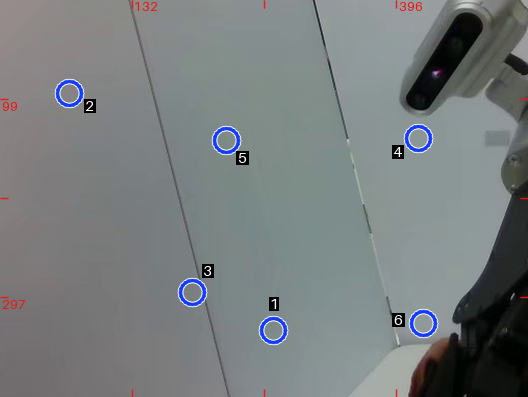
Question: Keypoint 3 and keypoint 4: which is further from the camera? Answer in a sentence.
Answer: In terms of distance to the camera, between keypoint 3 and keypoint 4 the larger belongs to keypoint 4.

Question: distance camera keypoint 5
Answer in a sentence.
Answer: From the viewpoint of this photo, keypoint 5 is 66.5 cm away.

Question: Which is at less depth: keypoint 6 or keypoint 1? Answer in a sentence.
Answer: Depth-wise, of keypoint 6 and keypoint 1, the nearer is keypoint 1.

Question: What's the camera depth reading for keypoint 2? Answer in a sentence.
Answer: Measured from the camera, keypoint 2 is 49.4 cm away.

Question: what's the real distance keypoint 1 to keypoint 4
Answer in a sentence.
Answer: Going straight from keypoint 1 to keypoint 4 covers 36.2 cm.

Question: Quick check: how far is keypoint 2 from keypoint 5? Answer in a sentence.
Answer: Measured in 3D, the distance from keypoint 2 to keypoint 5 is 20.6 cm.

